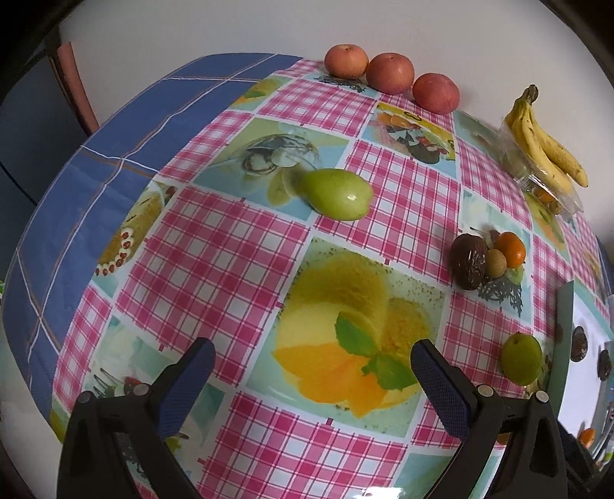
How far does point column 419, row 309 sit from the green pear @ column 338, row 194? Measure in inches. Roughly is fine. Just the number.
4
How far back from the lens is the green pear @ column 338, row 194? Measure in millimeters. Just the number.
149
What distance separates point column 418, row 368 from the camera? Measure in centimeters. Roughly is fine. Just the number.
9
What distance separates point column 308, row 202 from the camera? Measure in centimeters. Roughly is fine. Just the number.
18
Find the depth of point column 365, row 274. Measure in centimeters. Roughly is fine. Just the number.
16
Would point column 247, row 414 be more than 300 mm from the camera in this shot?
No
